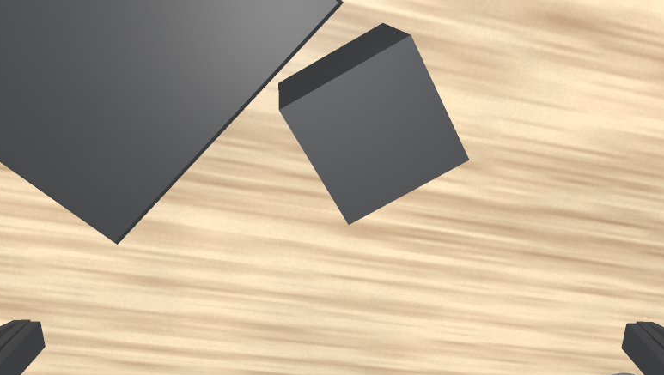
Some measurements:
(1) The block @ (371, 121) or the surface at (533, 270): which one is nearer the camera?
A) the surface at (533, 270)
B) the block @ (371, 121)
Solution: B
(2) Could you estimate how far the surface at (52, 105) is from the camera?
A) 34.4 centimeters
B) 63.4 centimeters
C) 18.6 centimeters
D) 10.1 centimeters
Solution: D
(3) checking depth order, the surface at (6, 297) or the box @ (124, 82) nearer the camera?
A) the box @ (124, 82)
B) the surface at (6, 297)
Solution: A
